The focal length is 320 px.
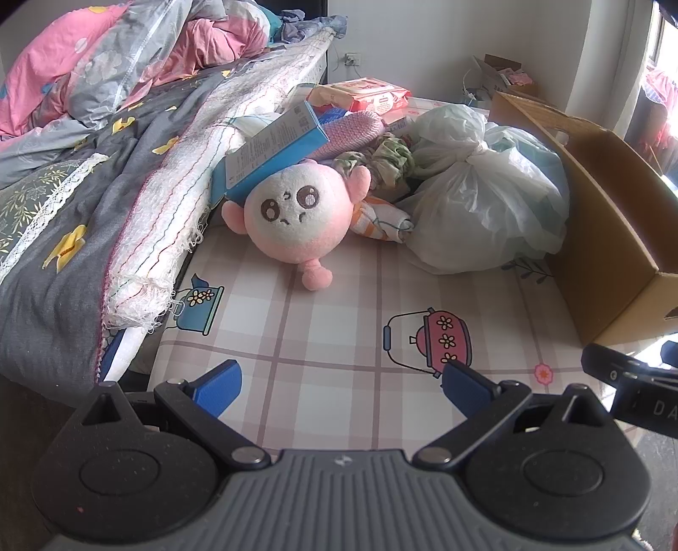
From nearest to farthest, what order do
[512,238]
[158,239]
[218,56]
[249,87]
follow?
[158,239]
[512,238]
[249,87]
[218,56]

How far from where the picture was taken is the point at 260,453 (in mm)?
60

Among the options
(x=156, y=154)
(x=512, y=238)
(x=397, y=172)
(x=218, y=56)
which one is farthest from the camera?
(x=218, y=56)

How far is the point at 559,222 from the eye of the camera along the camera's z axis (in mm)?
252

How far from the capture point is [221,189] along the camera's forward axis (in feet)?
0.94

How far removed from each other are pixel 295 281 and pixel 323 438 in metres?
0.14

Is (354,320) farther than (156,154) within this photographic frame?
No

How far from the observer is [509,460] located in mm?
53

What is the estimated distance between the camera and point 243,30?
2.501ft

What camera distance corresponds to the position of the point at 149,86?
0.71 meters

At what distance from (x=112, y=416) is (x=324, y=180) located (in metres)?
0.23

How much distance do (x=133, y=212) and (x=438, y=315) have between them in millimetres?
290

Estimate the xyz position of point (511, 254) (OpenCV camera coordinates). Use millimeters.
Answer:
(159, -33, 266)

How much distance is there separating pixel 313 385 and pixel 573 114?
6.187 ft

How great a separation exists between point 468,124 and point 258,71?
2.215 feet

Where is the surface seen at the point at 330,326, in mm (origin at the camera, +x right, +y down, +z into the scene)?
(-10, 30, 254)

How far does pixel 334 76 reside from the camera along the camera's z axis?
5.515ft

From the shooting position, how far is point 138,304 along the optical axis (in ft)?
0.63

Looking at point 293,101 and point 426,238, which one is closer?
point 426,238

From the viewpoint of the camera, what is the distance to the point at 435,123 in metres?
0.30

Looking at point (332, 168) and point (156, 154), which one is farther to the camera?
point (156, 154)

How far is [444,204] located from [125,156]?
0.44 meters

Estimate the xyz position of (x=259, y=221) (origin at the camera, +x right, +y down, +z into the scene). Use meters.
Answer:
(-0.068, -0.057, 0.252)
